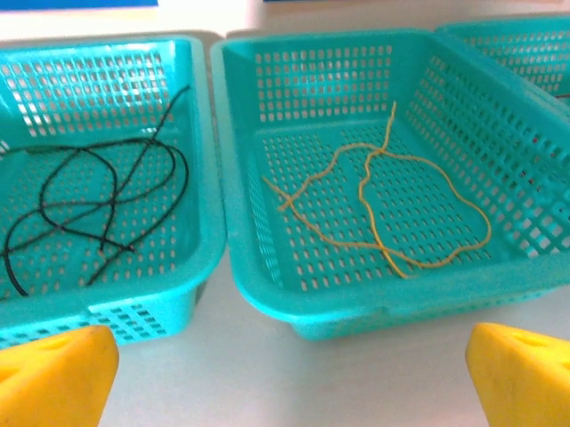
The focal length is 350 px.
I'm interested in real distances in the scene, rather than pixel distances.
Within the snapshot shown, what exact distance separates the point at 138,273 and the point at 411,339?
21.7 centimetres

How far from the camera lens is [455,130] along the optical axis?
14.34 inches

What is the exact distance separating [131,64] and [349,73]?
0.832 feet

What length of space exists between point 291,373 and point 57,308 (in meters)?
0.146

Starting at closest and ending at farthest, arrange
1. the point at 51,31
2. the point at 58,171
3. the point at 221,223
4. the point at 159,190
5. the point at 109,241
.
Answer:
the point at 221,223 < the point at 109,241 < the point at 159,190 < the point at 58,171 < the point at 51,31

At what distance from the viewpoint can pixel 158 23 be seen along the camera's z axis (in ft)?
1.386

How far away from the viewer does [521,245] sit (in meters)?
0.287

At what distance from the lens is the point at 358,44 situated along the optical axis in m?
0.407

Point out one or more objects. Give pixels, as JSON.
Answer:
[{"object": "tan-yellow cable", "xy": [374, 205]}, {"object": "black cable", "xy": [108, 190]}]

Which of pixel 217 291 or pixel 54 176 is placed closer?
pixel 217 291

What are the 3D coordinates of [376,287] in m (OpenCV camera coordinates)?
(0.040, 0.033, 0.155)

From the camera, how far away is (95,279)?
28.0 cm

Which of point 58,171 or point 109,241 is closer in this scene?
point 109,241

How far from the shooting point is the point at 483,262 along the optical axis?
0.953ft

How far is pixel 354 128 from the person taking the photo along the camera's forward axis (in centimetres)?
44.4

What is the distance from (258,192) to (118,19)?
0.286 meters

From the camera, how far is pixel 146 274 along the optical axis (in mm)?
285

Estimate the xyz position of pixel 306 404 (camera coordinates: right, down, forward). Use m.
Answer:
(0.013, 0.119, 0.217)
